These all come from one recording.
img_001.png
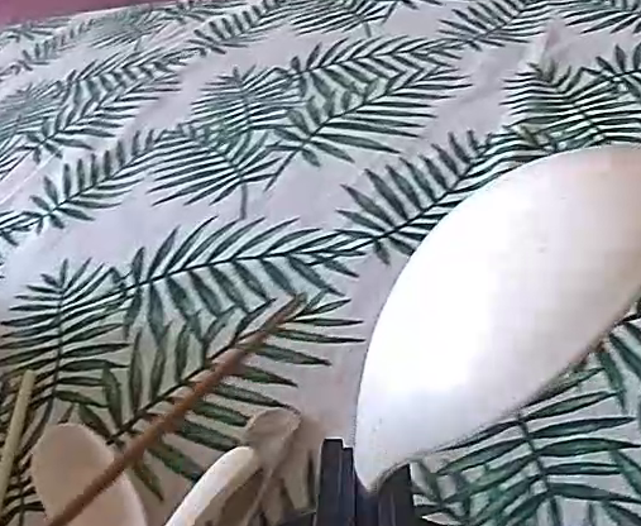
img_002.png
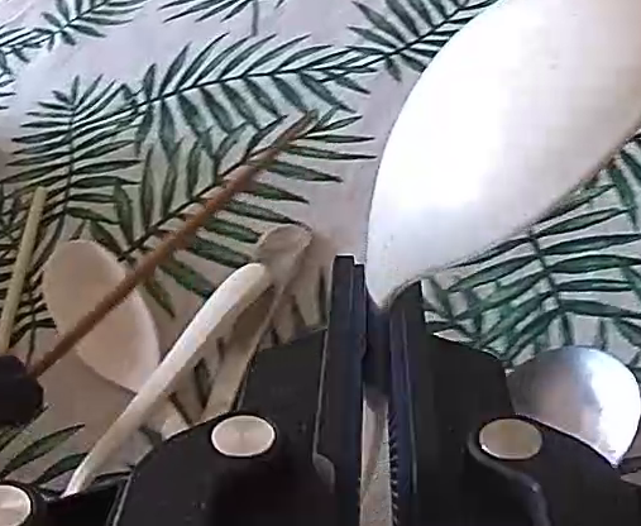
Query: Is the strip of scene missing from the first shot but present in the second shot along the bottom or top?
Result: bottom
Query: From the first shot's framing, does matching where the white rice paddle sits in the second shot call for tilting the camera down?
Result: yes
